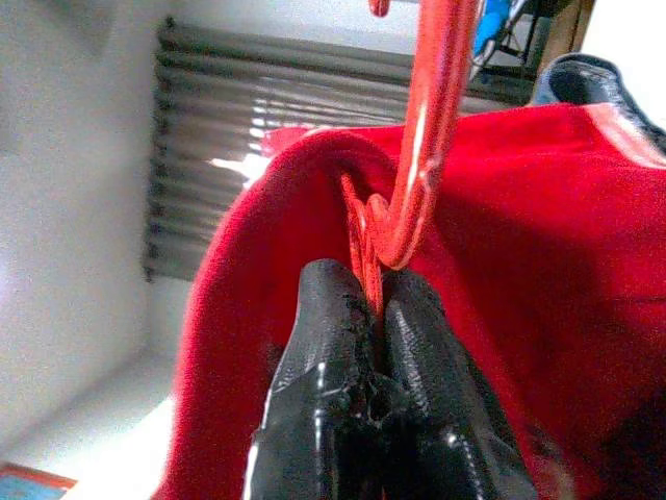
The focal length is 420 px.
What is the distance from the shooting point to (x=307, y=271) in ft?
0.264

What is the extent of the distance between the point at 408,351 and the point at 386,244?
1.8 cm

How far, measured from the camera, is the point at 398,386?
0.062m

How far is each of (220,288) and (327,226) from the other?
40 mm

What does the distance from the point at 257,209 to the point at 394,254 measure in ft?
0.145

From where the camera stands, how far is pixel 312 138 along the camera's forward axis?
0.112 m

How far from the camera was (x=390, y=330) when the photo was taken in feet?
0.232

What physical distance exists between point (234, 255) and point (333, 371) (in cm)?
4.7

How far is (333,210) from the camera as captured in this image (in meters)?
0.122

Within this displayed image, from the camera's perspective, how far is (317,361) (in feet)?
0.198

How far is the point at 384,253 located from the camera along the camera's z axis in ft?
0.245

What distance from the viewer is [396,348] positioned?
0.221 feet

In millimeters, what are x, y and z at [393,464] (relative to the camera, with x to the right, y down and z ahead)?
(8, 30, 58)

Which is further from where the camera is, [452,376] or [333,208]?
[333,208]

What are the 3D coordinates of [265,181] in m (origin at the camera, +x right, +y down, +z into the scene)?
(-0.017, -0.016, 0.104)

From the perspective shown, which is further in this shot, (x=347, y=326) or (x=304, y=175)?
(x=304, y=175)
